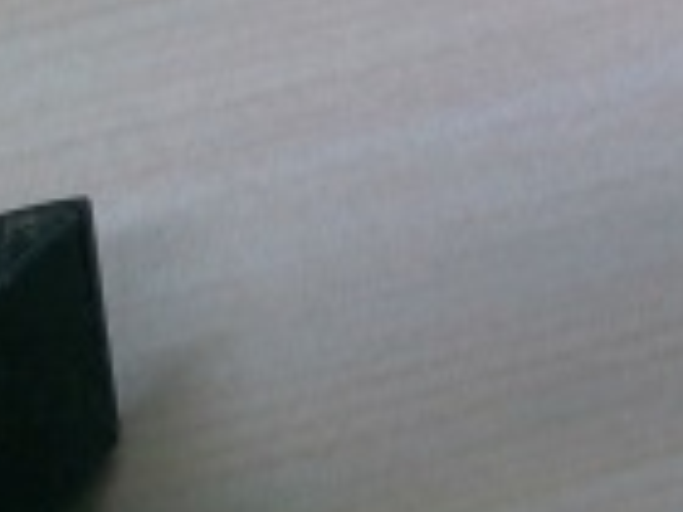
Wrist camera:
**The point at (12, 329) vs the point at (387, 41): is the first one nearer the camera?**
Yes.

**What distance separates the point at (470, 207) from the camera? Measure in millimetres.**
112

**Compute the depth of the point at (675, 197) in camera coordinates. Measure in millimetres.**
109

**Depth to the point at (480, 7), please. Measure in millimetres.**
121

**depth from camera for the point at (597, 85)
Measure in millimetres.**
116

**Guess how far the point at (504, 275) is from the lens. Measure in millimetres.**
111

